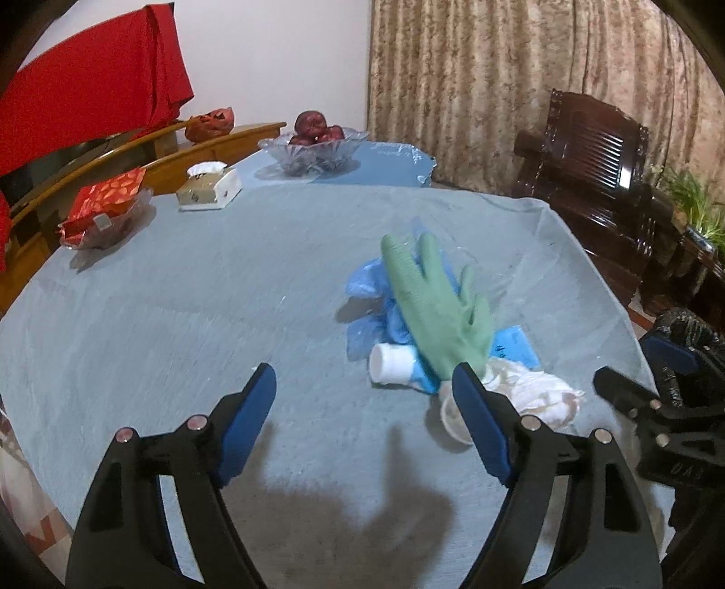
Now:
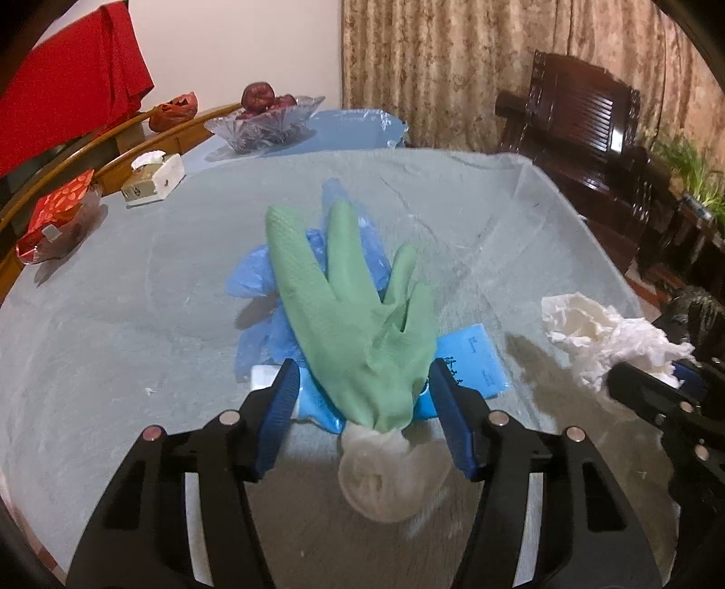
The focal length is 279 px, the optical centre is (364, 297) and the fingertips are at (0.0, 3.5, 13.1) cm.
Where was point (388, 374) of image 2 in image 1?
[468, 347]
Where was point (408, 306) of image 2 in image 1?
[474, 308]
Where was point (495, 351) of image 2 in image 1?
[529, 343]
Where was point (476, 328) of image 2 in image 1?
[516, 328]
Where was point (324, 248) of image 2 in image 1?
[421, 266]
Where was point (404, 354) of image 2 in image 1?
[474, 338]
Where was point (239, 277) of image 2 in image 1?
[357, 283]
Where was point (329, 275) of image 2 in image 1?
[428, 284]
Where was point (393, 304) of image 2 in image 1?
[466, 306]
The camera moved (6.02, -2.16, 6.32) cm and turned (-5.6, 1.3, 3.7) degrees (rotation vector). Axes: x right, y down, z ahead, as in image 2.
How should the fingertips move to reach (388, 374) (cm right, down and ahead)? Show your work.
In image 1: (468, 347)
Lens distortion: too large to triangulate
Estimated depth ≈ 11.9 cm
Right of the camera = (x − centre x) × depth ÷ focal length = (388 − 364) × 11.9 ÷ 279 = 1.0 cm
Down from the camera = (y − centre y) × depth ÷ focal length = (374 − 297) × 11.9 ÷ 279 = 3.3 cm
From the fingertips = (right, down, depth) − fingertips = (1.0, 3.3, 11.9) − (0.0, 3.5, 13.1) = (1.0, -0.2, -1.2) cm
Is that point where the fingertips would close? yes
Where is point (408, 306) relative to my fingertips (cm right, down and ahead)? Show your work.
In image 1: (474, 308)
Lens distortion: too large to triangulate
Estimated depth ≈ 15.9 cm
Right of the camera = (x − centre x) × depth ÷ focal length = (408 − 364) × 15.9 ÷ 279 = 2.5 cm
Down from the camera = (y − centre y) × depth ÷ focal length = (306 − 297) × 15.9 ÷ 279 = 0.5 cm
From the fingertips = (right, down, depth) − fingertips = (2.5, 0.5, 15.9) − (0.0, 3.5, 13.1) = (2.5, -3.0, 2.8) cm
Is that point where the fingertips would close? no
